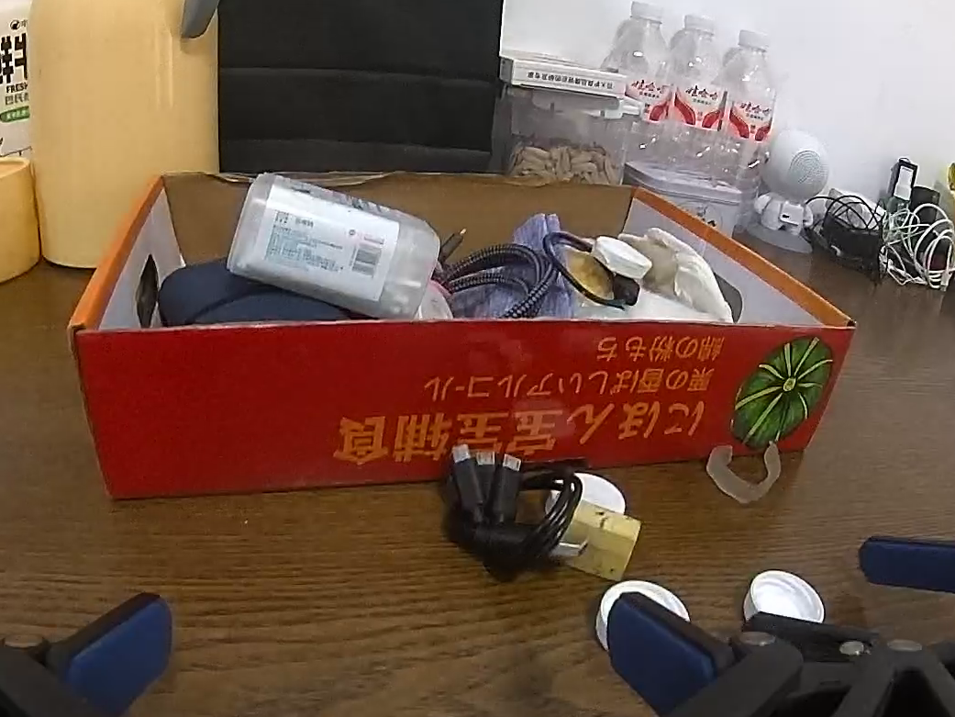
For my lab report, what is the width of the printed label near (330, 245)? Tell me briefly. Maybe 56 mm.
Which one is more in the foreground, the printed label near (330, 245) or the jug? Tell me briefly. It looks like the printed label is nearer.
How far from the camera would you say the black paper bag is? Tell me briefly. Estimated at 483 mm.
